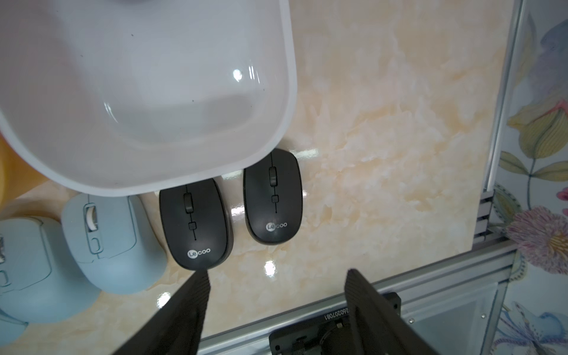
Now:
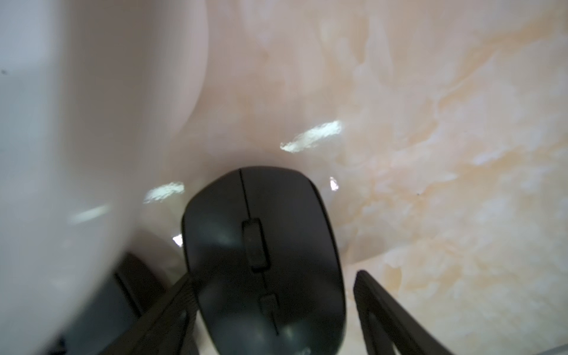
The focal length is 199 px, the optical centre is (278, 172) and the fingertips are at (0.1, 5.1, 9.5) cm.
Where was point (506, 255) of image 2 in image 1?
[379, 208]
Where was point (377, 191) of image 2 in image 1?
[322, 167]
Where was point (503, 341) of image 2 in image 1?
[384, 260]
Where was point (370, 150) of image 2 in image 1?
[319, 150]
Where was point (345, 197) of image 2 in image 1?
[309, 168]
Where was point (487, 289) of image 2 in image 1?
[372, 226]
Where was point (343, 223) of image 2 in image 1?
[307, 180]
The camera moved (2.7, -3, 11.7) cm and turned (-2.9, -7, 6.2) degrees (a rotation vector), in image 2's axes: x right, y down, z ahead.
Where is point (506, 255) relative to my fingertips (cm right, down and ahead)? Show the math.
Same point in image 1: (379, 208)
Lens distortion: small
With the camera's turn undone = (379, 208) rotated by (2.9, 7, -6.2) degrees = (414, 187)
Disparity in x = 414 - 506 = -92 px
Pixels from centre = 414 - 278 = 136 px
Depth = (focal length * move right - pixels from centre * move ahead) / disparity = (199 * 2.7 - 136 * 11.7) / (-92) = (537.3 - 1591.2) / (-92) = -1053.9 / (-92) = 11.5 cm
Right of the camera ~ 13.2 cm
Down from the camera ~ 4.5 cm
Offset = (right, down, depth) - fingertips = (13.2, 4.5, 11.5) - (0.1, 5.1, 9.5) = (13.1, -0.6, 2.0) cm
Between the fingers? no
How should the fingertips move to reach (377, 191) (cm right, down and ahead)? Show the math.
Same point in image 1: (322, 167)
Lens distortion: small, but non-square pixels can throw off triangulation
Depth by eye ~ 9.2 cm
Right of the camera = (x - centre x) * depth / focal length = (377 - 278) * 9.2 / 199 = 4.6 cm
Down from the camera = (y - centre y) * depth / focal length = (191 - 172) * 9.2 / 199 = 0.9 cm
Offset = (right, down, depth) - fingertips = (4.6, 0.9, 9.2) - (0.1, 5.1, 9.5) = (4.5, -4.2, -0.3) cm
Between the fingers? no
